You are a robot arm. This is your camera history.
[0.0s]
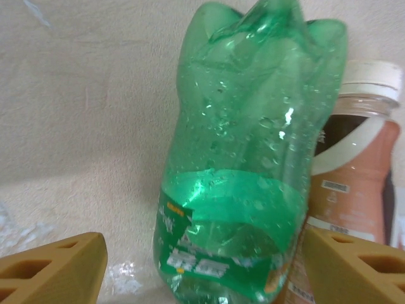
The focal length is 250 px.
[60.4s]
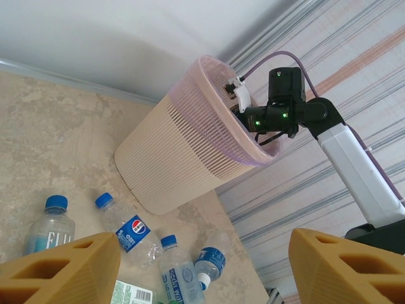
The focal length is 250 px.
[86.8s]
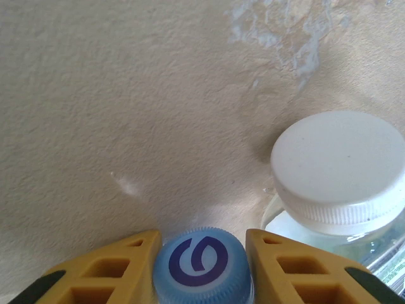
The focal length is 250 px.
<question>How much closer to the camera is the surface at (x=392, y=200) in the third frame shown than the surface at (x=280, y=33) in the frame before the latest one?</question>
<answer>745 millimetres.</answer>
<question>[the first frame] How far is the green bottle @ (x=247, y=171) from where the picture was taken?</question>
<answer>80 millimetres.</answer>
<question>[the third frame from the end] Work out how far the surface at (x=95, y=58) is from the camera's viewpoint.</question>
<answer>119 millimetres.</answer>
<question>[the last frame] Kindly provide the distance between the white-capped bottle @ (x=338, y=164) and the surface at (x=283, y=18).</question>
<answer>47 millimetres.</answer>
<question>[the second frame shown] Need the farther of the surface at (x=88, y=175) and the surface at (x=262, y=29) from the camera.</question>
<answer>The surface at (x=262, y=29).</answer>
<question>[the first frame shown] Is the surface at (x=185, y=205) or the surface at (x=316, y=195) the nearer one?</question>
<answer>The surface at (x=185, y=205).</answer>
